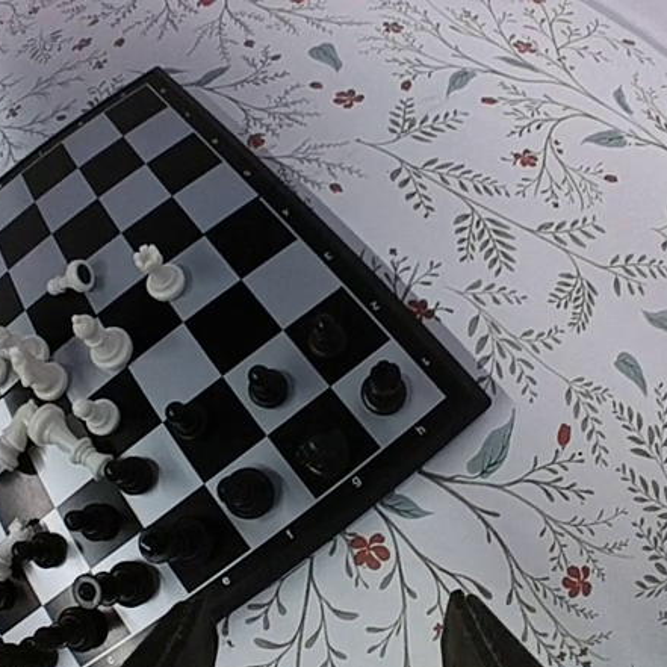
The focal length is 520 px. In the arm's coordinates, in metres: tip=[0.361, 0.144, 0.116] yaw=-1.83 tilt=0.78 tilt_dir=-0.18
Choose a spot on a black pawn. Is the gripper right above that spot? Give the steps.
Black pawn: pixel (247, 492)
Where the gripper would land: (346, 578)
Gap right in the image: about -0.034 m
Gap up in the image: about 0.033 m
Image right, in the arm's axes = (cos(yaw), sin(yaw)) = (cos(-1.83), sin(-1.83)) = (-0.256, -0.967)
Image up, in the arm's axes = (-sin(yaw), cos(yaw)) = (0.967, -0.256)
Move = gap right * image right + gap up * image up = -0.034 * (-0.256, -0.967) + 0.033 * (0.967, -0.256) = (0.041, 0.024) m
Goal = tip + move = (0.361, 0.144) + (0.041, 0.024) = (0.402, 0.168) m
Distance to move = sqrt(0.041^2 + 0.024^2) = 0.048 m
Lined up (within 0.02 m)? 0.048 >= 0.02, so no
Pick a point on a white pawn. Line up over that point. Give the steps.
White pawn: pixel (109, 344)
Where the gripper would land: (346, 578)
Gap right in the image: about -0.097 m
Gap up in the image: about 0.095 m
Image right, in the arm's axes = (cos(yaw), sin(yaw)) = (cos(-1.83), sin(-1.83)) = (-0.256, -0.967)
Image up, in the arm's axes = (-sin(yaw), cos(yaw)) = (0.967, -0.256)
Move = gap right * image right + gap up * image up = -0.097 * (-0.256, -0.967) + 0.095 * (0.967, -0.256) = (0.117, 0.069) m
Goal = tip + move = (0.361, 0.144) + (0.117, 0.069) = (0.478, 0.213) m
Distance to move = sqrt(0.117^2 + 0.069^2) = 0.136 m
Already lined up (within 0.02 m)? 0.136 >= 0.02, so no
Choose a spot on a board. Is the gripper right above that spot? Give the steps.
Board: pixel (145, 170)
Where the gripper would land: (346, 578)
Gap right in the image: about -0.098 m
Gap up in the image: about 0.198 m
Image right, in the arm's axes = (cos(yaw), sin(yaw)) = (cos(-1.83), sin(-1.83)) = (-0.256, -0.967)
Image up, in the arm's axes = (-sin(yaw), cos(yaw)) = (0.967, -0.256)
Move = gap right * image right + gap up * image up = -0.098 * (-0.256, -0.967) + 0.198 * (0.967, -0.256) = (0.217, 0.044) m
Goal = tip + move = (0.361, 0.144) + (0.217, 0.044) = (0.578, 0.188) m
Distance to move = sqrt(0.217^2 + 0.044^2) = 0.221 m
Lined up (within 0.02 m)? 0.221 >= 0.02, so no
